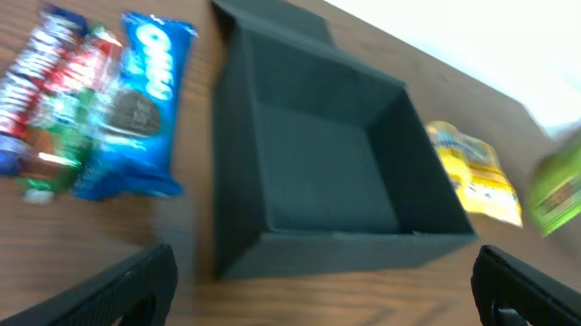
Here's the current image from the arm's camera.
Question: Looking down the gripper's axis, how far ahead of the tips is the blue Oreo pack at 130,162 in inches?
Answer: 3.8 in

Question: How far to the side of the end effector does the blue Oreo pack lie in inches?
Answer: left 4.5 in

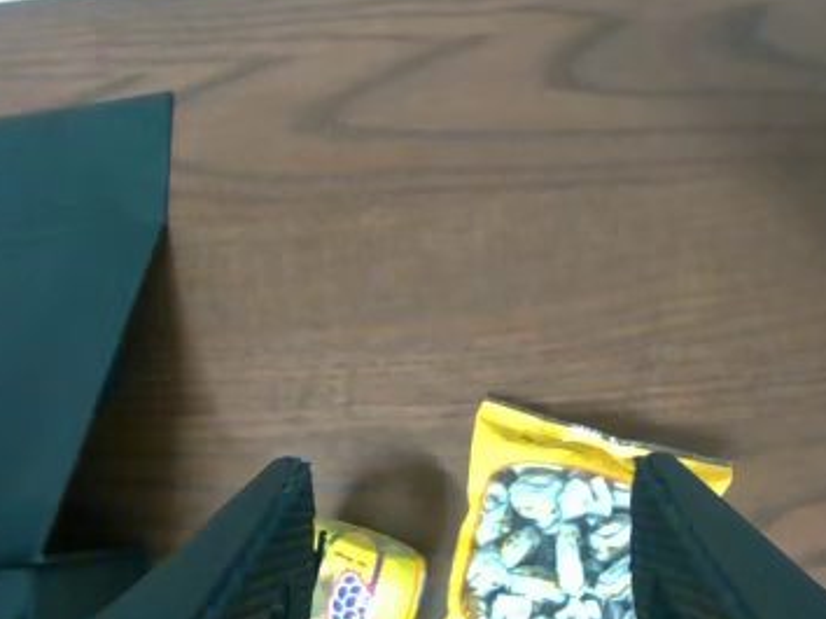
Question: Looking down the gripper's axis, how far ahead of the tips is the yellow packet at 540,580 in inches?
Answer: 5.8 in

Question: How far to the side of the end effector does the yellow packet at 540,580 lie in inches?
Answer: right 1.2 in

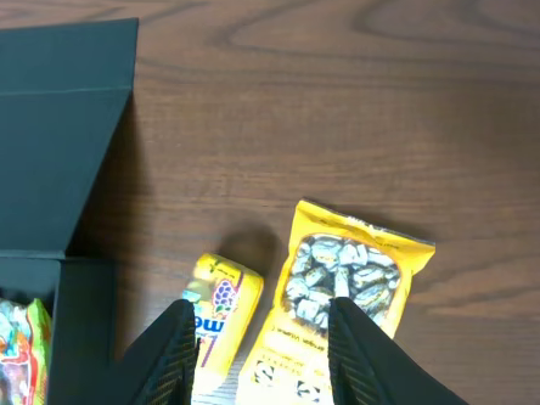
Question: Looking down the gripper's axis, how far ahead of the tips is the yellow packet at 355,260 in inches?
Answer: 7.0 in

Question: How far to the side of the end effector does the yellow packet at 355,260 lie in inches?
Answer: right 2.9 in

